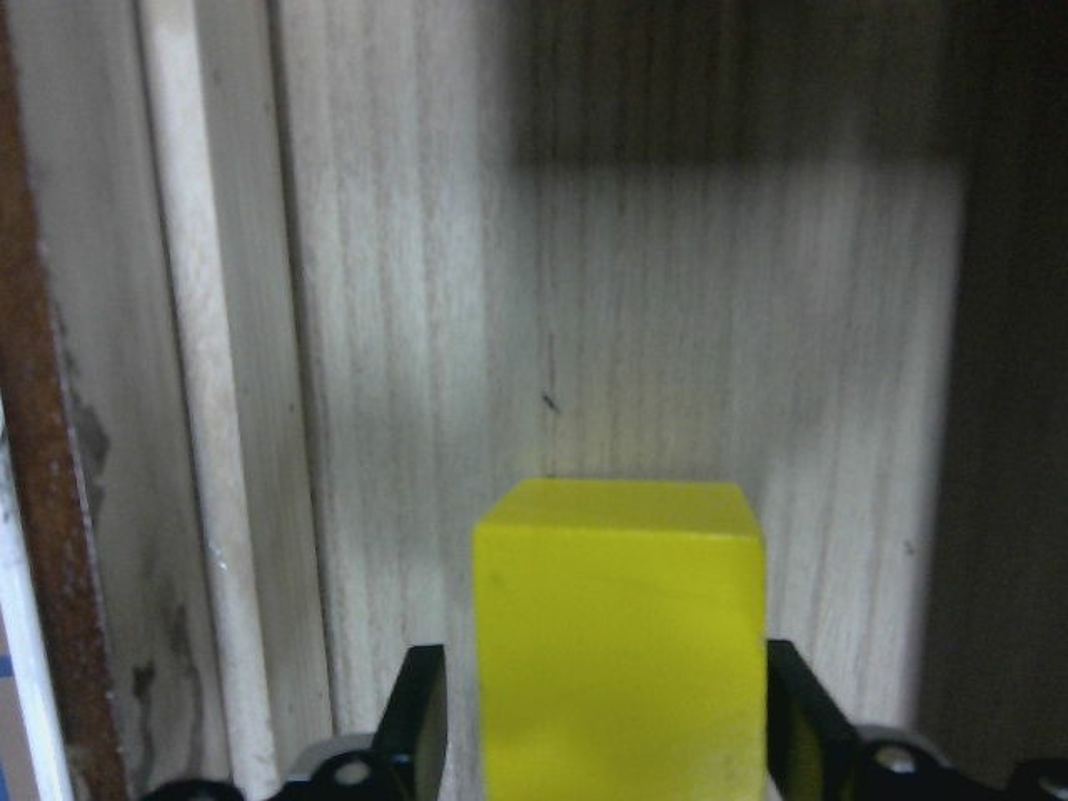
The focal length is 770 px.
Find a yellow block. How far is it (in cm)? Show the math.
Location: (621, 588)
Endpoints: (479, 640), (763, 640)
Apparent size = 763 − 479 = 284 px
True size ≈ 5.1 cm
Depth = focal length × true size ÷ apparent size = 770 × 5.1 ÷ 284 = 13.8 cm
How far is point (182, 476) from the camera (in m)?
0.132
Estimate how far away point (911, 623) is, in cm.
19.2
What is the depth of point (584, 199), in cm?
16.5
